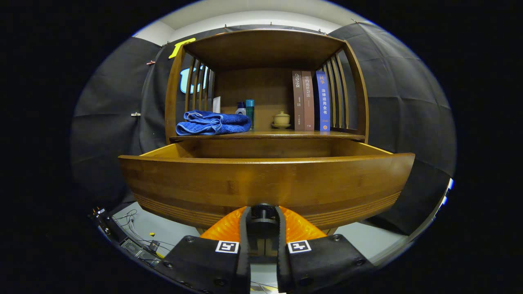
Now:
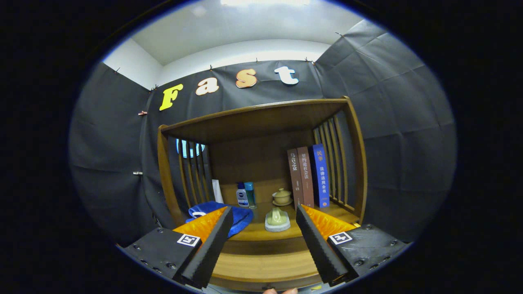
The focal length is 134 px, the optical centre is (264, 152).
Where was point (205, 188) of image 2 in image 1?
[205, 107]
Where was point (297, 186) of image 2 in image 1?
[298, 102]
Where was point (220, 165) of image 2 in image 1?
[223, 90]
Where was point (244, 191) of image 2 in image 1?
[244, 109]
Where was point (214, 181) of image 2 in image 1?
[215, 99]
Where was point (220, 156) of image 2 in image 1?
[225, 83]
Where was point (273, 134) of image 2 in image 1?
[279, 67]
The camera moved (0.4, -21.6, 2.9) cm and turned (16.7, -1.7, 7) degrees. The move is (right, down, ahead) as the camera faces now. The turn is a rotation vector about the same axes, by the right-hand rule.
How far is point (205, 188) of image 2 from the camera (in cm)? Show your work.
In image 1: (205, 107)
Lens distortion: too large to triangulate
Depth by eye ≈ 52.7 cm
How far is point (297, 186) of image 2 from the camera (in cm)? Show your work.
In image 1: (298, 102)
Lens distortion: too large to triangulate
Depth by eye ≈ 44.7 cm
